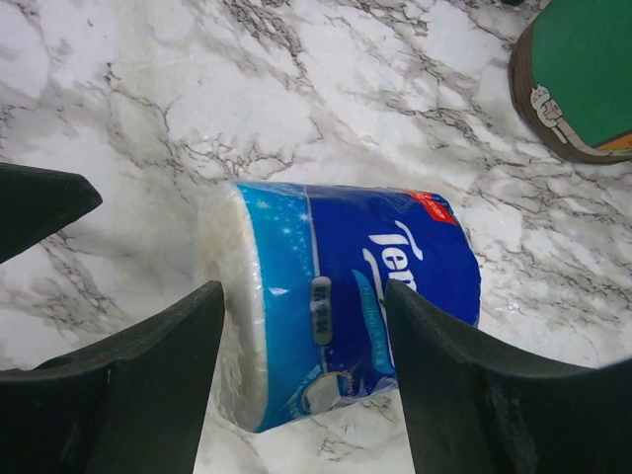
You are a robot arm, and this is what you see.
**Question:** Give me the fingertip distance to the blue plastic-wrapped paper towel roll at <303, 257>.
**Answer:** 0.016 metres

